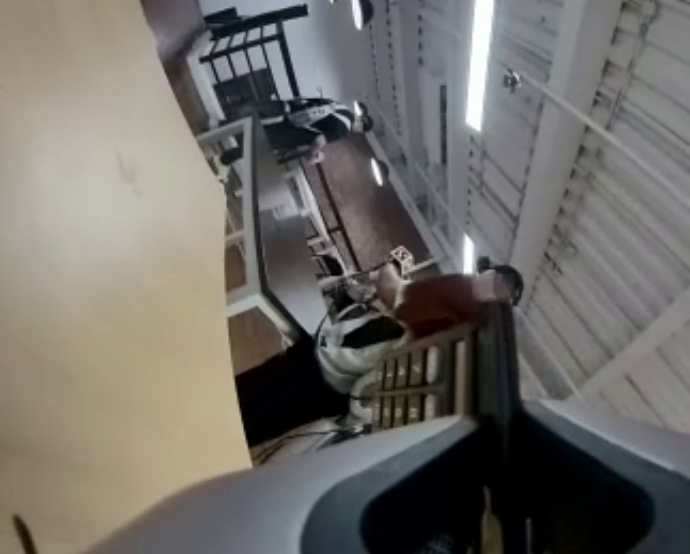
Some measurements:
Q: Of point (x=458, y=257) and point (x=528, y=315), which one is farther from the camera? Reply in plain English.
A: Comparing point (x=458, y=257) and point (x=528, y=315), the more distant object is point (x=458, y=257).
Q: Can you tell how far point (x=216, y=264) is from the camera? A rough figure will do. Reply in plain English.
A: The estimated depth of point (x=216, y=264) from the camera is 0.7 metres.
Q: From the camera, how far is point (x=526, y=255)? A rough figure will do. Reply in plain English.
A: Along the camera's viewing axis, point (x=526, y=255) is 3.1 metres out.
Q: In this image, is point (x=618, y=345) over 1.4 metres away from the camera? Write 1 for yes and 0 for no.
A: 1
